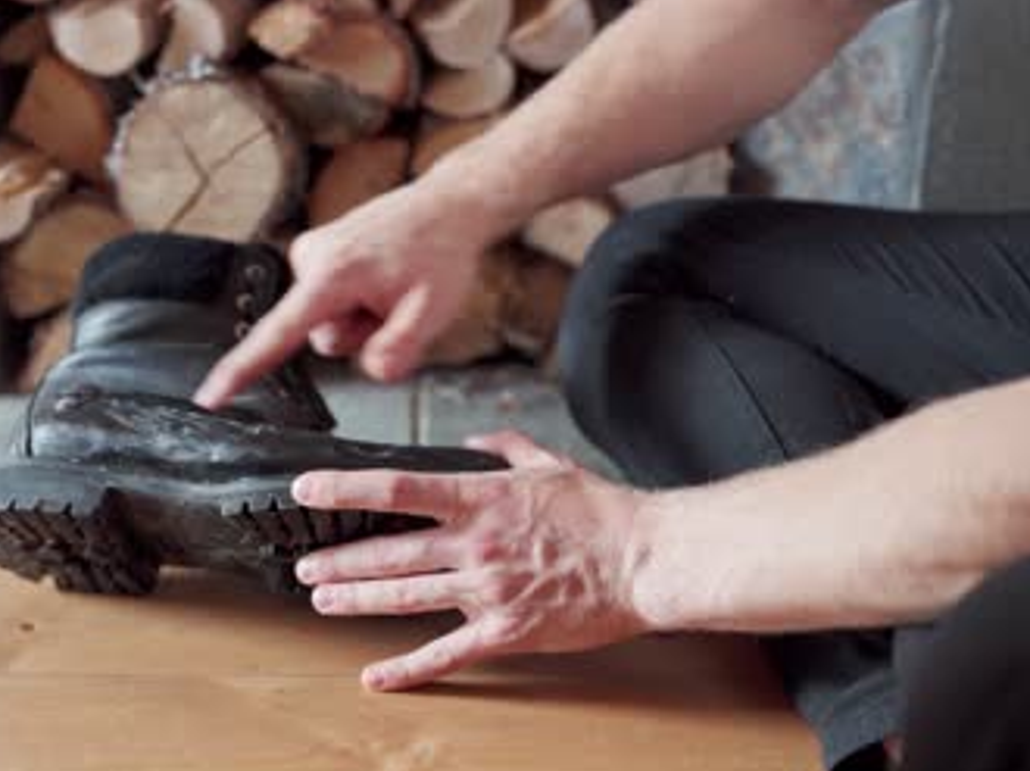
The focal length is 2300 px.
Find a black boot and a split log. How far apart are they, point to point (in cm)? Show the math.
Black boot: pixel (160, 447), depth ≈ 123.1 cm
Split log: pixel (207, 160), depth ≈ 160.5 cm
Gap in the image plane ≈ 19.4 cm
Depth gap = 160.5 - 123.1 = 37.4 cm
Distance = √(gap in the image plane² + depth gap²) = √(19.4² + 37.4²) = 42.1 cm
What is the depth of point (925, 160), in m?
1.518
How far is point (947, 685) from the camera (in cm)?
89.8
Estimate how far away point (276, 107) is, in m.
1.605
